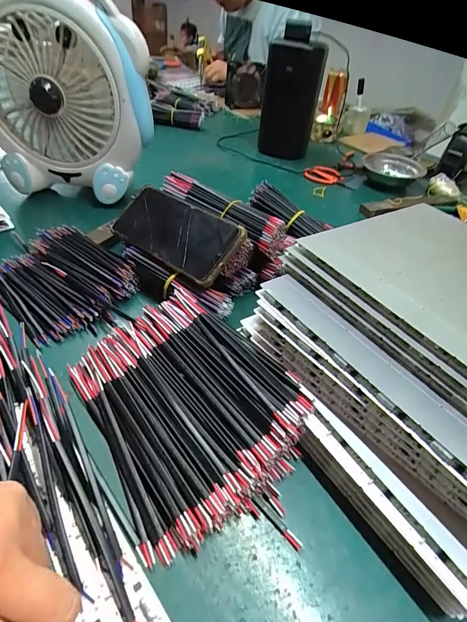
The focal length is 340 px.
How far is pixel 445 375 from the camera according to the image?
22.3 centimetres

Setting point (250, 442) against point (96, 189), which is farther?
point (96, 189)

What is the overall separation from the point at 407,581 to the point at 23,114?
719 millimetres

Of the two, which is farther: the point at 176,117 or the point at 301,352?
the point at 176,117

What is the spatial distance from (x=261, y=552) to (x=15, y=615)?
139 millimetres

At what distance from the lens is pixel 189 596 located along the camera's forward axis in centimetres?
20.2

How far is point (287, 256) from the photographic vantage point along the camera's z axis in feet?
1.039

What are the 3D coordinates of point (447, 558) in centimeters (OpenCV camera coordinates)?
(12.6, 14.6, 19.7)

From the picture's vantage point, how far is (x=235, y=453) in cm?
23.8

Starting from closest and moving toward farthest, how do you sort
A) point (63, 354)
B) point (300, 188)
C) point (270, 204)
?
point (63, 354), point (270, 204), point (300, 188)

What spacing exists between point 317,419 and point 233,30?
122.8cm

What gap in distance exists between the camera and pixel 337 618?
0.199 m

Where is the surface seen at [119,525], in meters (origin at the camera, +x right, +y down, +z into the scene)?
(-0.076, 0.143, 0.223)

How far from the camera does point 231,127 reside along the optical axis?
0.902 m

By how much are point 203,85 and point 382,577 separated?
128.5cm

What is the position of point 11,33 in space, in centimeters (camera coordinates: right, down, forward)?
(-28.4, -35.4, 42.8)

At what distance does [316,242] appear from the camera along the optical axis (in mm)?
327

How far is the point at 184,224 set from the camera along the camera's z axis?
385mm

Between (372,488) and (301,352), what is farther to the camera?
(301,352)

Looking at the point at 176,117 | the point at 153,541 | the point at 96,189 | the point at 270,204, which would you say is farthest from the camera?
the point at 176,117

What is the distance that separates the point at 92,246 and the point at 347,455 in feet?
1.171

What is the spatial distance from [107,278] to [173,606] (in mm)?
293

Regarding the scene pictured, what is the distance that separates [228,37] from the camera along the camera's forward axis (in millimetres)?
1049
